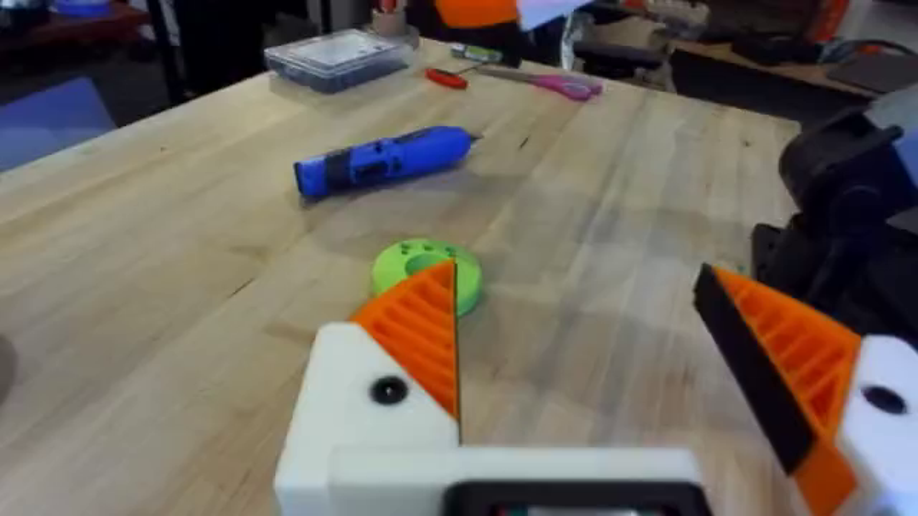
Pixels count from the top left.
Query: Depth estimate for the bright green disc, please. Report lengths in inches. Answer in a sentence.
Result: From the lens, the bright green disc is about 17.3in away.
Query: narrower than 3in, the blue screwdriver? Reply YES or NO.
Result: YES
Query: Can you estimate how far the blue screwdriver at pixel (387, 159) is from the bright green disc at pixel (416, 252) in inches? Answer in a sentence.
Result: The blue screwdriver at pixel (387, 159) lies at a distance from the bright green disc at pixel (416, 252) of about 5.8in.
